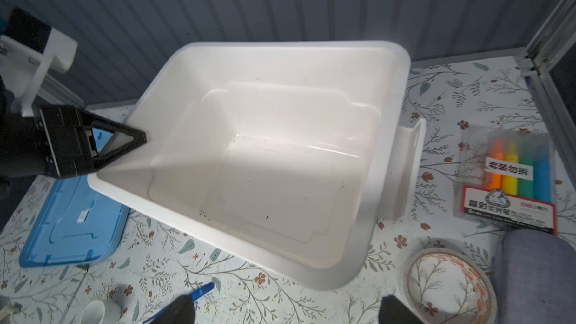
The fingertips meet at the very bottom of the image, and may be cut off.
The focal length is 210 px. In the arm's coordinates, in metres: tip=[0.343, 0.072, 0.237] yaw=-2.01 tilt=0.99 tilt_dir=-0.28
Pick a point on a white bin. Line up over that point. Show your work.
White bin: pixel (267, 122)
Spot straight below the gripper: (324, 309)
Error right in the image ≈ -0.067 m
Error up in the image ≈ 0.268 m
Image right, in the arm's axes = (cos(yaw), sin(yaw)) = (cos(-2.01), sin(-2.01)) = (-0.425, -0.905)
Image up, in the arm's axes = (-sin(yaw), cos(yaw)) = (0.905, -0.425)
Move = error right * image right + error up * image up = -0.067 * (-0.425, -0.905) + 0.268 * (0.905, -0.425) = (0.271, -0.053) m
Target = tip + move = (0.343, 0.072) + (0.271, -0.053) = (0.614, 0.019) m
Length of the move = sqrt(0.271^2 + (-0.053)^2) = 0.276 m
Lined up already (within 0.02 m)? 0.276 >= 0.02, so no
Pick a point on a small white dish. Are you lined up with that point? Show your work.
Small white dish: pixel (100, 316)
Spot straight below the gripper: (324, 309)
Error right in the image ≈ -0.363 m
Error up in the image ≈ -0.005 m
Image right, in the arm's axes = (cos(yaw), sin(yaw)) = (cos(-2.01), sin(-2.01)) = (-0.425, -0.905)
Image up, in the arm's axes = (-sin(yaw), cos(yaw)) = (0.905, -0.425)
Move = error right * image right + error up * image up = -0.363 * (-0.425, -0.905) + (-0.005) * (0.905, -0.425) = (0.150, 0.331) m
Target = tip + move = (0.343, 0.072) + (0.150, 0.331) = (0.493, 0.403) m
Length of the move = sqrt(0.150^2 + 0.331^2) = 0.363 m
Lined up (within 0.02 m)? 0.363 >= 0.02, so no
